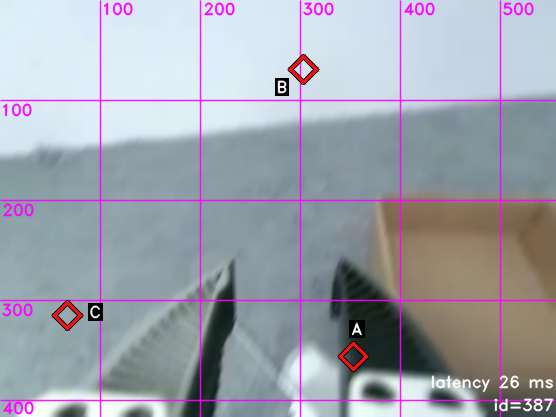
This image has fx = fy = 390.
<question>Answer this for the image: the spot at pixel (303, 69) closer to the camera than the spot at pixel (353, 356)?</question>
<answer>No.</answer>
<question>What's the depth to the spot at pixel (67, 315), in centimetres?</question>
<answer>34.0 centimeters.</answer>
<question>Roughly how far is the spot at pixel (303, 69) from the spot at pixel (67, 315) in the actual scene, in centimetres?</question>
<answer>34.6 centimeters.</answer>
